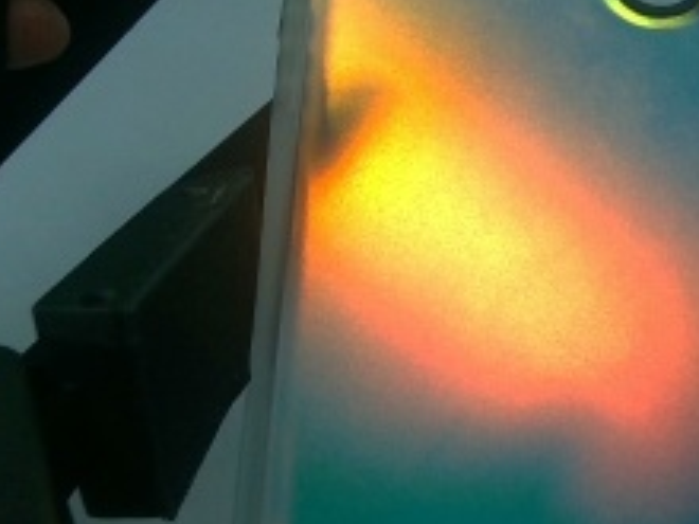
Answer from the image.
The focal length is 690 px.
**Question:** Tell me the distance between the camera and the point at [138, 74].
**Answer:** 38.8 cm

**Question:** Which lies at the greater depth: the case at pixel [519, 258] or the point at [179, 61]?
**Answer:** the point at [179, 61]

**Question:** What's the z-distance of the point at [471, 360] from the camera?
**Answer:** 7.7 cm

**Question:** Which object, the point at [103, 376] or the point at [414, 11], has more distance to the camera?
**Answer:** the point at [414, 11]

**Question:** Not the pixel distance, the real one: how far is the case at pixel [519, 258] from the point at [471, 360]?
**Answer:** 1.3 cm

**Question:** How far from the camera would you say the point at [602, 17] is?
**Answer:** 8.7 cm

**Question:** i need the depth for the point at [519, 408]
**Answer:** 7.5 cm

